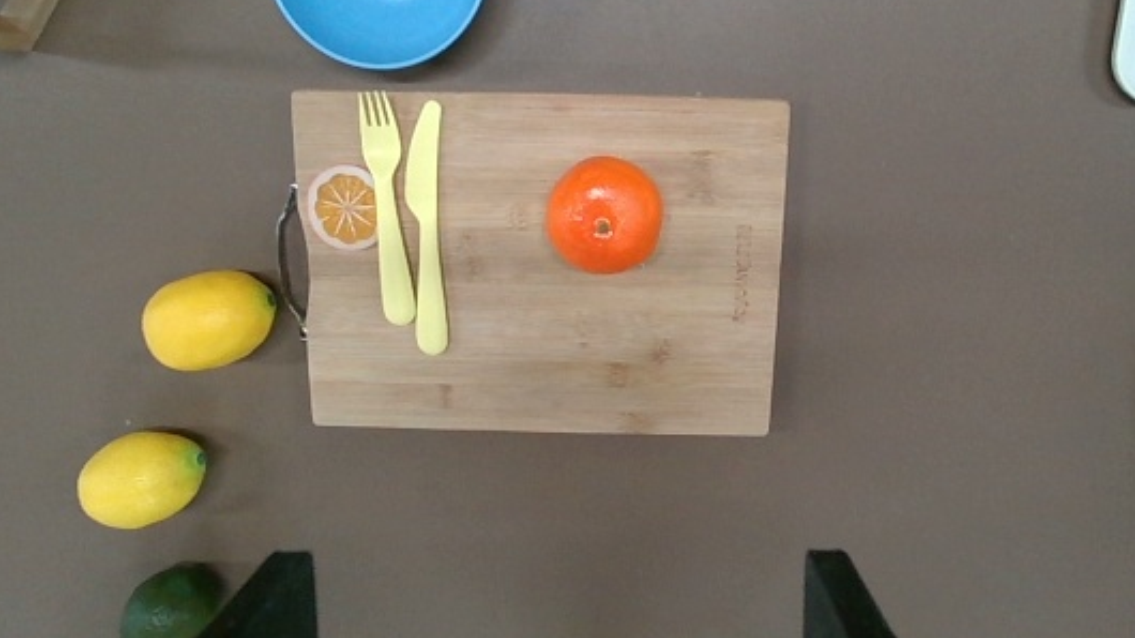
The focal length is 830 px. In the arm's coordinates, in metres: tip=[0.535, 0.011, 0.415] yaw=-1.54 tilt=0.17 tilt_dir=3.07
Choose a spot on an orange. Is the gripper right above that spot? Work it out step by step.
Orange: at (604, 213)
Spot straight below the gripper: (607, 212)
Error right in the image ≈ -0.002 m
Error up in the image ≈ 0.000 m
Image right, in the arm's axes = (cos(yaw), sin(yaw)) = (cos(-1.54), sin(-1.54)) = (0.031, -1.000)
Image up, in the arm's axes = (-sin(yaw), cos(yaw)) = (1.000, 0.031)
Move = error right × image right + error up × image up = -0.002 × (0.031, -1.000) + 0.000 × (1.000, 0.031) = (0.000, 0.002) m
New position = tip + move = (0.535, 0.011) + (0.000, 0.002) = (0.535, 0.013) m
Length of the move = √(0.000² + 0.002²) = 0.002 m
Lined up (within 0.02 m)? 0.002 < 0.02, so yes
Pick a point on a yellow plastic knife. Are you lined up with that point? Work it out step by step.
Yellow plastic knife: at (420, 180)
Spot straight below the gripper: (607, 212)
Error right in the image ≈ -0.126 m
Error up in the image ≈ 0.013 m
Image right, in the arm's axes = (cos(yaw), sin(yaw)) = (cos(-1.54), sin(-1.54)) = (0.031, -1.000)
Image up, in the arm's axes = (-sin(yaw), cos(yaw)) = (1.000, 0.031)
Move = error right × image right + error up × image up = -0.126 × (0.031, -1.000) + 0.013 × (1.000, 0.031) = (0.009, 0.126) m
New position = tip + move = (0.535, 0.011) + (0.009, 0.126) = (0.544, 0.137) m
Length of the move = √(0.009² + 0.126²) = 0.126 m
Lined up (within 0.02 m)? 0.126 ≥ 0.02, so no
